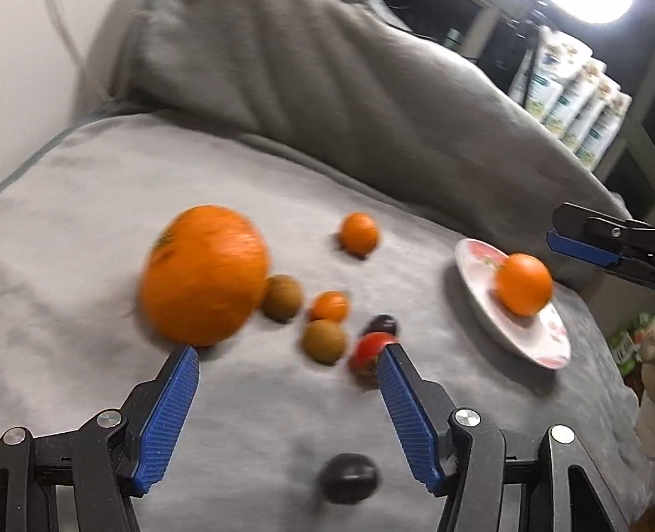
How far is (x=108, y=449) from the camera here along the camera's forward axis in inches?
2.26

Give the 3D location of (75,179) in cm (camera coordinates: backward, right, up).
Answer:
(-21.2, -19.5, 6.8)

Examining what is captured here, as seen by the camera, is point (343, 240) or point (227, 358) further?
point (343, 240)

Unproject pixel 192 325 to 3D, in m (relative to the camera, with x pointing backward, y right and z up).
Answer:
(-0.149, -0.062, -0.028)

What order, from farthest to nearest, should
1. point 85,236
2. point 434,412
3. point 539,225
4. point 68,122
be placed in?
point 539,225 → point 68,122 → point 85,236 → point 434,412

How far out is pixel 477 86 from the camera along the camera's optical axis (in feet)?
1.095

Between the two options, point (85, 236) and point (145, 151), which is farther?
point (145, 151)

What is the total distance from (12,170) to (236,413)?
262mm

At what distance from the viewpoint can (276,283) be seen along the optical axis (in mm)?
213

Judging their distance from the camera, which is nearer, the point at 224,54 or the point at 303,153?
the point at 224,54

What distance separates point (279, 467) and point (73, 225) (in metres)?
0.196

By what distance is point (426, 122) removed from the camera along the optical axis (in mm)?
351

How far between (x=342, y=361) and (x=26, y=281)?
7.73 inches

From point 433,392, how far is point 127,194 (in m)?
0.245

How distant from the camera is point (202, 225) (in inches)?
5.99

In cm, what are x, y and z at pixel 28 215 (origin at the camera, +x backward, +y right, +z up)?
(-16.8, -20.1, 3.4)

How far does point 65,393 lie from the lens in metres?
0.116

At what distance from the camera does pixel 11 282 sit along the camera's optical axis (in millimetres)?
132

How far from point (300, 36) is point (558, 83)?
505 mm

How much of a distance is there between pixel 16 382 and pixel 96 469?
10.7 centimetres

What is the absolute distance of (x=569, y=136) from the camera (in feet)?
1.810

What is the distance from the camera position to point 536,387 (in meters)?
0.280

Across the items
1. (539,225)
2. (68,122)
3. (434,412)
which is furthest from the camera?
(539,225)
